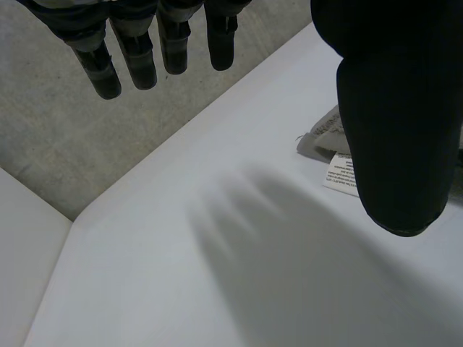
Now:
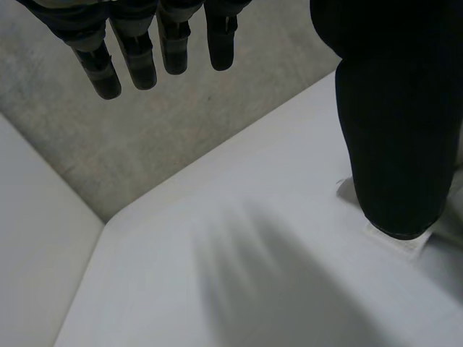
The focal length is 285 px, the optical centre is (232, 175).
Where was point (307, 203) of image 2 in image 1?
[267, 165]
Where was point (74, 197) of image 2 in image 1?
[34, 197]
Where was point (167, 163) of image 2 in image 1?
[131, 150]
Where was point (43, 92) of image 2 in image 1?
out of view
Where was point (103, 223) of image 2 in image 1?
[71, 222]
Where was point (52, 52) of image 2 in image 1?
out of view
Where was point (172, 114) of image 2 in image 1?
[129, 98]
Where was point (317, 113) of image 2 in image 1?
[277, 78]
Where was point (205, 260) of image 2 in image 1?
[169, 239]
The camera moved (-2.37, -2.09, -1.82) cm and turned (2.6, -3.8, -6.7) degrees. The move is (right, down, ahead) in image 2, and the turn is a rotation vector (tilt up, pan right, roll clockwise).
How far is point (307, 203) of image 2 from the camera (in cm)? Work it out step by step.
Same point in image 1: (267, 165)
Lens distortion: small
Without the rotation = (267, 165) rotated by (-2.6, 3.8, 6.7) degrees = (287, 183)
Parallax in x = 287 - 307 = -20 px
Pixels from centre = 287 - 232 = 55 px
Depth = (focal length * move right - pixels from centre * move ahead) / parallax = (285 * (-2.37) - 55 * (-1.82)) / (-20) = (-675.45 - (-100.1)) / (-20) = -575.35 / (-20) = 28.8 cm
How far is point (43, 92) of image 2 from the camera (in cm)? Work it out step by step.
Same point in image 1: out of view, so can't triangulate
Estimated depth ≈ 55.2 cm
